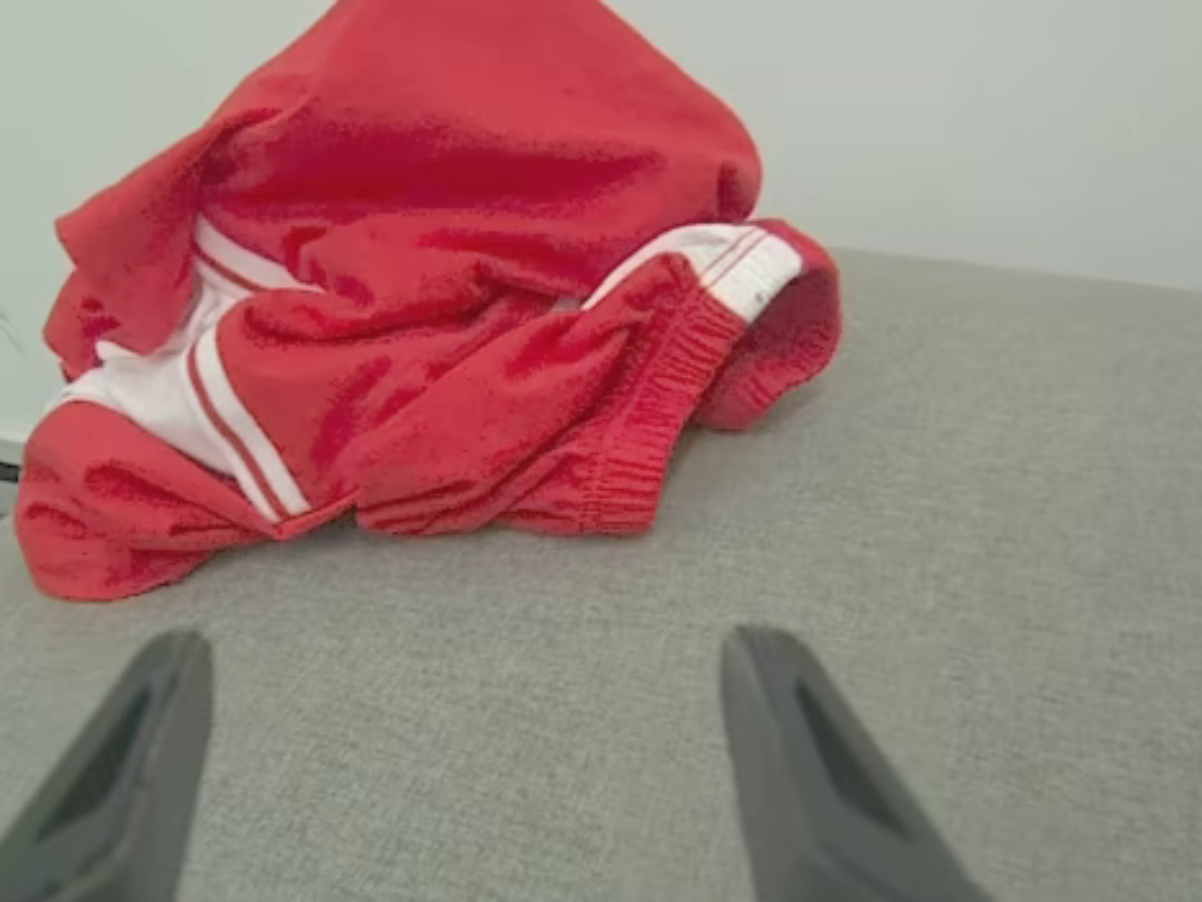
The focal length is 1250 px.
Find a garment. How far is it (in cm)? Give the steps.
Pixel: (432, 281)
Opposite edges: (112, 598), (682, 72)
Apparent span = sqrt((682 - 112)^2 + (598 - 72)^2) = 776 px
Physical span ≈ 22.6 cm
Depth = focal length * physical span / apparent span = 1250 * 22.6 / 776 = 36.4 cm
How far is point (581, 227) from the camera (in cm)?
34.5
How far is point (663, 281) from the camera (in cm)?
33.7
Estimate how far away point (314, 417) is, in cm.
32.2
